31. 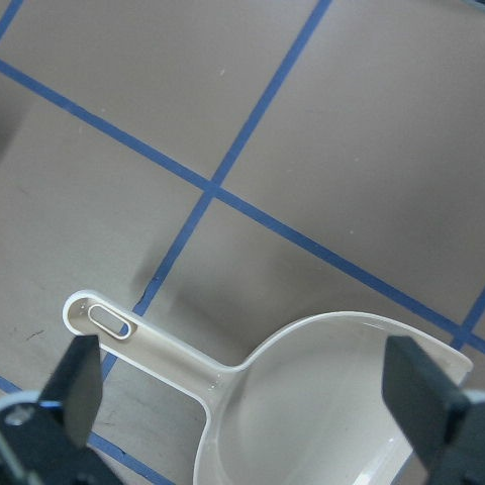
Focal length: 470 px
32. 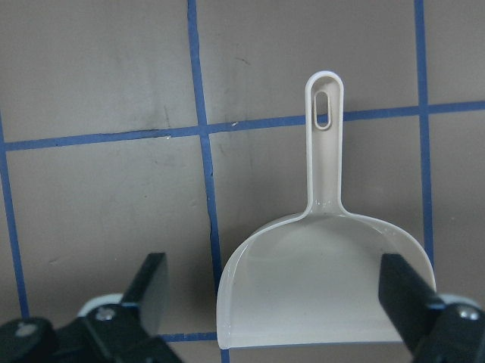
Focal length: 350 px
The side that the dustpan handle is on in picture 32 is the right.
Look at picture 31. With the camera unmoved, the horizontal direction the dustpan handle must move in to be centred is right.
